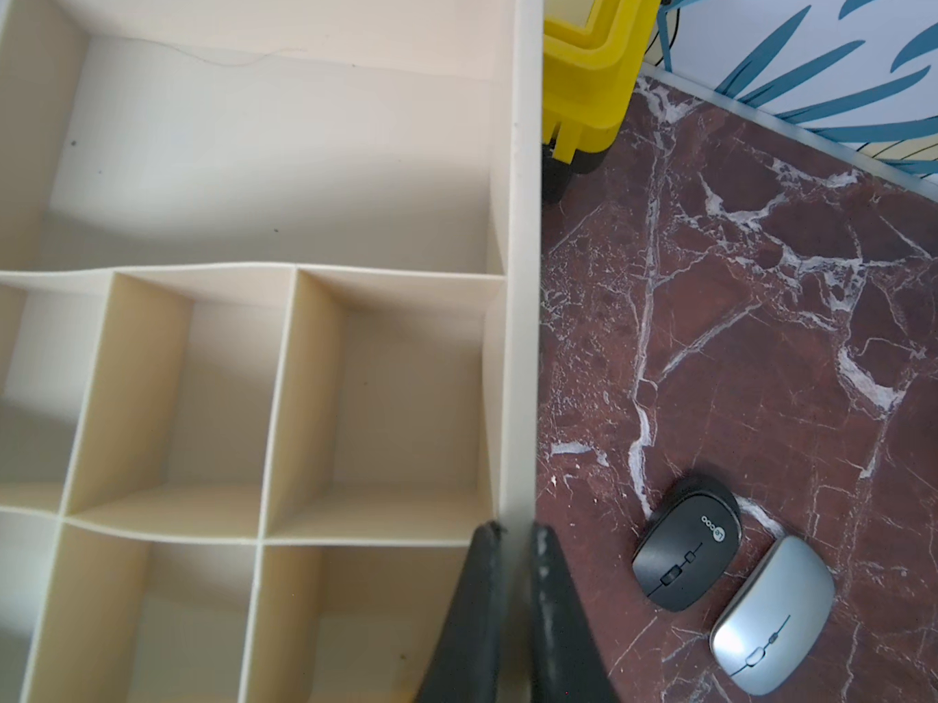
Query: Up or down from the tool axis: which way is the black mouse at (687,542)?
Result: Down
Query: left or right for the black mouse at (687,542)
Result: Right
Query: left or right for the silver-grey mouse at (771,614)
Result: Right
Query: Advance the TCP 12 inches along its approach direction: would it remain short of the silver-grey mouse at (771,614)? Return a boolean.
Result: False
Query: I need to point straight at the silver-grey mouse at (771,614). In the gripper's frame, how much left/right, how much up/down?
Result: Right: 19.7 centimeters, down: 27.6 centimeters
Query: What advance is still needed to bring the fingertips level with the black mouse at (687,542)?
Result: 17.1 centimeters
